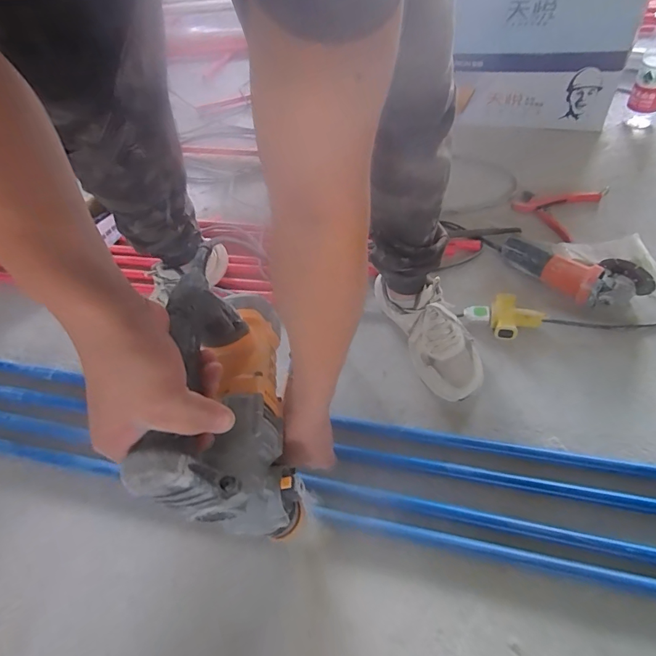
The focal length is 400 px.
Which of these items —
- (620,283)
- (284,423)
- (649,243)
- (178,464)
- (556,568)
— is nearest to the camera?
(178,464)

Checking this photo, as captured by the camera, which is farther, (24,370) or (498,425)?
(24,370)

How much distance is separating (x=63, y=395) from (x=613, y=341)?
1.01 metres

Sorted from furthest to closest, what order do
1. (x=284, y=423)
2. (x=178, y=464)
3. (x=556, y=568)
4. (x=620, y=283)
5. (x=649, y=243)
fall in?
(x=649, y=243) > (x=620, y=283) > (x=556, y=568) > (x=284, y=423) > (x=178, y=464)

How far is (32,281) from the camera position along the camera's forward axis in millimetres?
275

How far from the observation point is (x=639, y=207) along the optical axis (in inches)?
34.17

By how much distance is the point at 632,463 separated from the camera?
0.57 meters

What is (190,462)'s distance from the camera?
0.992 feet

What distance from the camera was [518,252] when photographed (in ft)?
2.56

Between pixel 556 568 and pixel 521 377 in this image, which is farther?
pixel 521 377

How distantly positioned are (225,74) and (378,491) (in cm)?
189.2

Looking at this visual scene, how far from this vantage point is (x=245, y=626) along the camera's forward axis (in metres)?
0.57

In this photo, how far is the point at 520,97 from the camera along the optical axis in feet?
3.51

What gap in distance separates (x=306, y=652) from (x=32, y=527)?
18.36 inches

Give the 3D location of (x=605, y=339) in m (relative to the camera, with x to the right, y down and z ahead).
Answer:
(0.506, 0.017, 0.683)

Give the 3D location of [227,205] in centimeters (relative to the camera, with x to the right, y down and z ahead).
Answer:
(-27.0, -35.3, 112.2)

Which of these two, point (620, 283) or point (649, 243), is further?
point (649, 243)

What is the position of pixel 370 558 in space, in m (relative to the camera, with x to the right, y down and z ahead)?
(0.063, 0.301, 0.573)

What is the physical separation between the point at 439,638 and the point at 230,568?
0.29 meters

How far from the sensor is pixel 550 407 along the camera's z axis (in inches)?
25.58

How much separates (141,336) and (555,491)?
0.58 metres

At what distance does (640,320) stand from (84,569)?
0.99 metres

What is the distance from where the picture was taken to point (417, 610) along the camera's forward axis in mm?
538
